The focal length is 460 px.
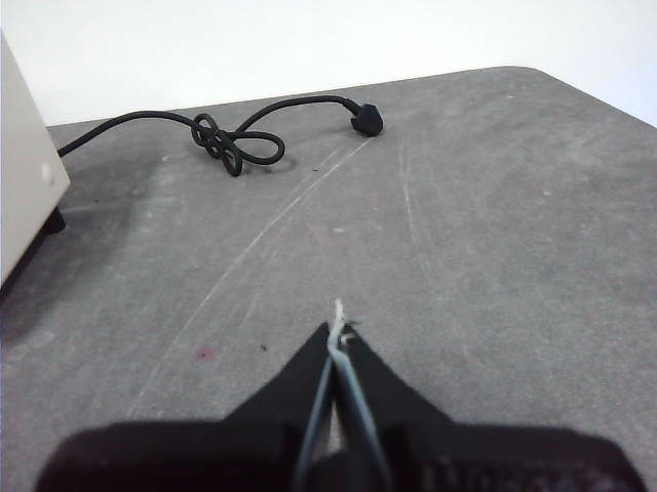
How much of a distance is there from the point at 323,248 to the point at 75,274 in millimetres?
194

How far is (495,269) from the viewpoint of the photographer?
323 mm

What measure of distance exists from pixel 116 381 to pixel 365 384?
0.228 metres

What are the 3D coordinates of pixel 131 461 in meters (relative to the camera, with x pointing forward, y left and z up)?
(0.052, 0.023, -0.024)

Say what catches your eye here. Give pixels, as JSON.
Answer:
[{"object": "cord", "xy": [231, 144]}]

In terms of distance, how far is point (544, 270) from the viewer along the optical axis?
31.7cm

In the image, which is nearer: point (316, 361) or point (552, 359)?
point (316, 361)

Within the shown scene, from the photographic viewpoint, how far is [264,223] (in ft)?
1.315

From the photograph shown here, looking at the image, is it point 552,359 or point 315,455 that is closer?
point 315,455

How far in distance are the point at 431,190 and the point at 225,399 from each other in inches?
10.35

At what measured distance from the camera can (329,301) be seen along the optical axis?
0.309 metres

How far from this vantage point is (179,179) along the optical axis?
489 millimetres

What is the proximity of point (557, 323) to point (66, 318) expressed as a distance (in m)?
0.320

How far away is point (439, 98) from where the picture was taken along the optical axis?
629 mm

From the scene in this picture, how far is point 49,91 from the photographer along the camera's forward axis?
666mm

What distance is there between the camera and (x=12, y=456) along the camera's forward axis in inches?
9.21

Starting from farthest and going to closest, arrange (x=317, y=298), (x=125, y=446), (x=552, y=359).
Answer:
(x=317, y=298), (x=552, y=359), (x=125, y=446)

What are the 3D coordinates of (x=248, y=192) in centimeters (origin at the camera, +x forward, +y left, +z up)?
(45.2, 8.6, 5.1)
